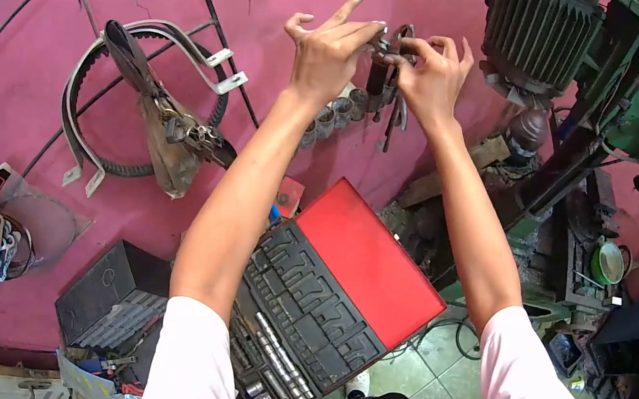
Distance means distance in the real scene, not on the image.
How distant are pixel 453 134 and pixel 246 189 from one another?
0.872 ft

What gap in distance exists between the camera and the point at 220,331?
0.247 metres

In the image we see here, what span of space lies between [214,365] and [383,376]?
1235 millimetres

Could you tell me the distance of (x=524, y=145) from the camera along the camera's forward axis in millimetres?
1408

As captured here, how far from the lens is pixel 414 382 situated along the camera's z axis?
3.700ft

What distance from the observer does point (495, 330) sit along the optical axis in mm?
259

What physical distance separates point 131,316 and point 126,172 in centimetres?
35.5

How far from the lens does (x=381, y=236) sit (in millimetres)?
632

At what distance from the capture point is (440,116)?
346mm

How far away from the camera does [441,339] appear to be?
1188 mm

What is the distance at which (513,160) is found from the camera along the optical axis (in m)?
1.572

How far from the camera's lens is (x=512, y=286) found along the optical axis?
0.292m

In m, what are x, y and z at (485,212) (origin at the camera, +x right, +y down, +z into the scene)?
(0.202, 0.012, 0.319)

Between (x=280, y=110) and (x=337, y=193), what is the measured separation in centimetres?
38.3

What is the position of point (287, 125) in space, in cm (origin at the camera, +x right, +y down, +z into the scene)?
(-3.7, -8.5, 33.0)

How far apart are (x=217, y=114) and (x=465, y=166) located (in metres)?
0.398

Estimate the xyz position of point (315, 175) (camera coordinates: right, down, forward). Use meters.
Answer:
(-0.012, -0.072, 0.888)
